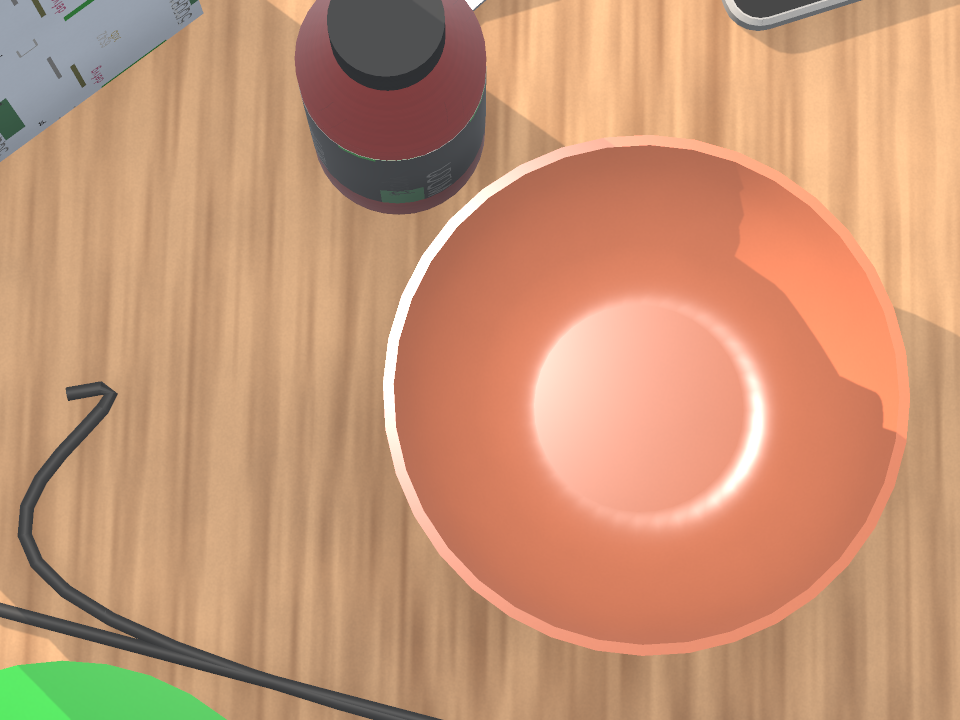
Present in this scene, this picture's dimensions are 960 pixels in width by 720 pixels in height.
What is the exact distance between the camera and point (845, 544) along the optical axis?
664 millimetres

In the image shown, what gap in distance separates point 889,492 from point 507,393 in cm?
11.4

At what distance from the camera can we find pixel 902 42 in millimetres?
724

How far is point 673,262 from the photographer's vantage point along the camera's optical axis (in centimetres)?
70.6

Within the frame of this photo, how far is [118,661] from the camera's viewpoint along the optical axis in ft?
2.27

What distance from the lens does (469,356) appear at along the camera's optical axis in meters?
0.70

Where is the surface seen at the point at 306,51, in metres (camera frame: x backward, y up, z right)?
(-0.639, 0.082, -0.046)

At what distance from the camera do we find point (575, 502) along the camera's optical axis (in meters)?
0.70

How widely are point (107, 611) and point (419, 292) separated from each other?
12.9 centimetres

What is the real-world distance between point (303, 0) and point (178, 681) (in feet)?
0.68

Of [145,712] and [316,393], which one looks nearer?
[145,712]

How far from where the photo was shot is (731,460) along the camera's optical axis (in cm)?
69.9

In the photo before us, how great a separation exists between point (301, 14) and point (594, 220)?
110 millimetres

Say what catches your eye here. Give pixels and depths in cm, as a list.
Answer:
- bowl [646, 395]: 70.2 cm

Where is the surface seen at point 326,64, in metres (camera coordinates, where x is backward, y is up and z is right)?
(-0.630, 0.077, -0.040)

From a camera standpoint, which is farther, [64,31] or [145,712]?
[64,31]

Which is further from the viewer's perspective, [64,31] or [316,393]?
[316,393]

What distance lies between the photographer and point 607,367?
2.308ft
